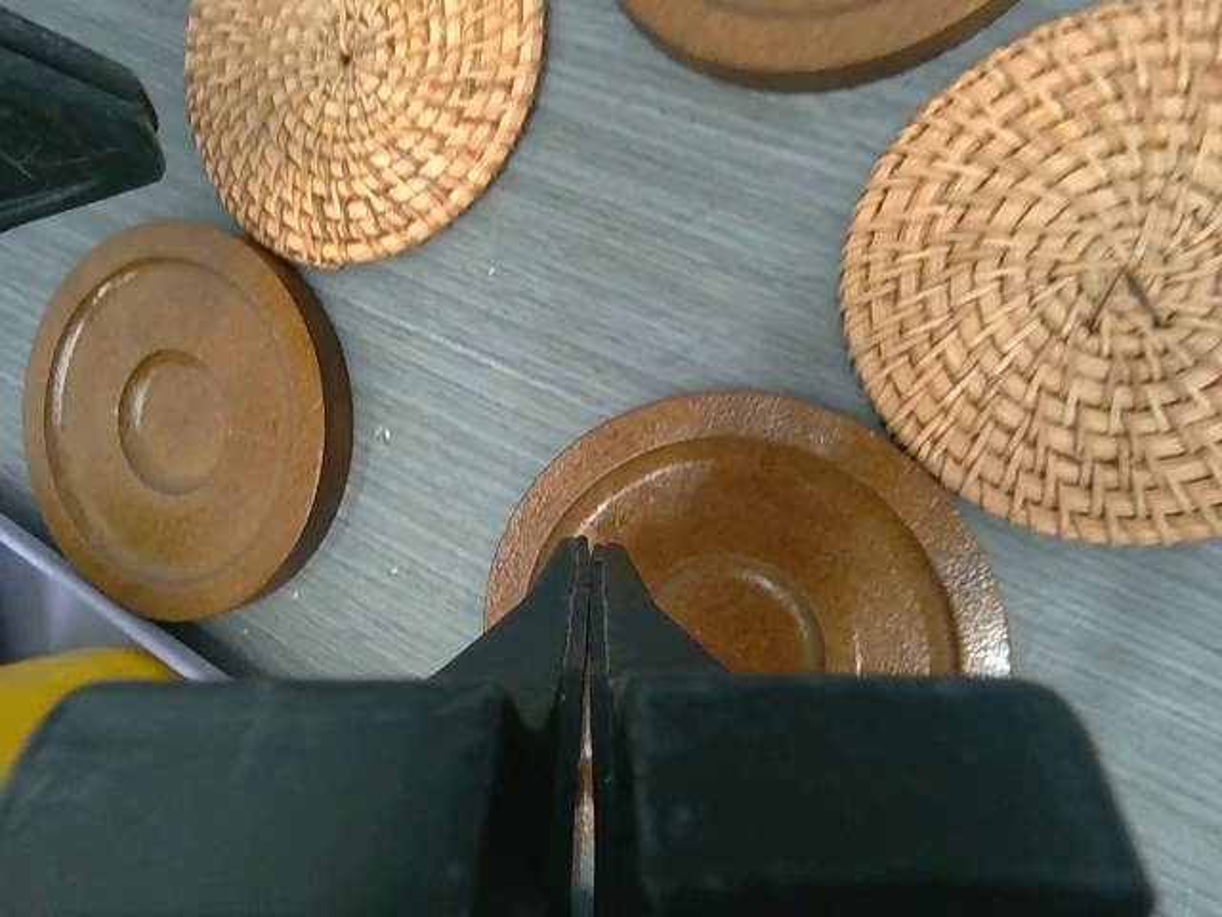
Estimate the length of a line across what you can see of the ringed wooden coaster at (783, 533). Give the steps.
Actual span ≈ 9.5 cm
Edges: (508, 525), (972, 537)
Span in pixels = √((972 - 508)² + (537 - 525)²) = 464 px
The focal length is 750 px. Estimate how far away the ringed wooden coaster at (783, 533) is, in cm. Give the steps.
Depth = focal length × actual span / span in pixels = 750 × 9.5 / 464 = 15.4 cm
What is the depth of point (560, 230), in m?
0.176
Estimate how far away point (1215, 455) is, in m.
0.132
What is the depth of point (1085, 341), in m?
0.139
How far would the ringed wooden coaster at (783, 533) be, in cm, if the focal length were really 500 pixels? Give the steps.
Depth = focal length × actual span / span in pixels = 500 × 9.5 / 464 = 10.2 cm
